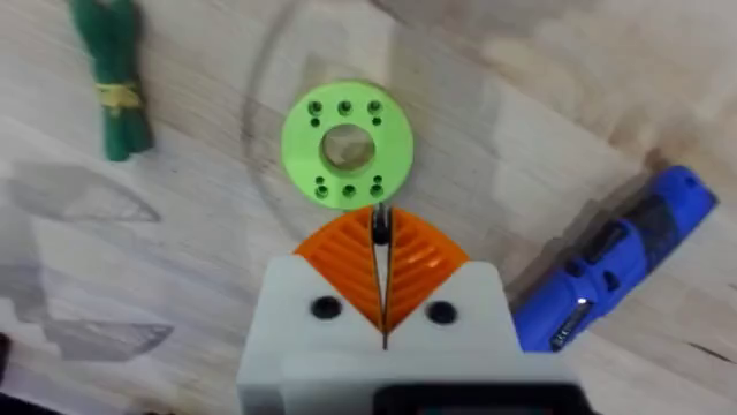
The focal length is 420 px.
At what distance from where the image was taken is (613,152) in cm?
30.8

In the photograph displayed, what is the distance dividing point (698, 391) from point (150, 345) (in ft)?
1.666

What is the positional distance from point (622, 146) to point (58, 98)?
0.397 metres

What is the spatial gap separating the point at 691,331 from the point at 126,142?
0.479 metres

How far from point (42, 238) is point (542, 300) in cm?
39.2

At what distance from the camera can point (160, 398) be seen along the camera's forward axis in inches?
15.51

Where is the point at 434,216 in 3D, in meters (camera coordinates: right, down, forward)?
(0.047, 0.012, 0.326)

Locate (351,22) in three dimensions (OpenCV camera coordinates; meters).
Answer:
(-0.014, -0.114, 0.269)

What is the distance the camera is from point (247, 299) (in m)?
0.352

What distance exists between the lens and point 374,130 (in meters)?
0.278

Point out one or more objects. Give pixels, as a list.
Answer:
- small dark screw [378, 225]
- green ring-shaped disc [344, 145]

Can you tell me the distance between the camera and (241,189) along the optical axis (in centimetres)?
31.4

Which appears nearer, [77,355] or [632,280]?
[632,280]

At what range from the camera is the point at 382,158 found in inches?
11.22

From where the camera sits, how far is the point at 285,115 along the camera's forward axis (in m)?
0.293

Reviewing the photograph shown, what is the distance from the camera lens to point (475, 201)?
1.053 ft

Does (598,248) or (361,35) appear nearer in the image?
(361,35)

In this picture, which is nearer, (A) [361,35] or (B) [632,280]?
(A) [361,35]
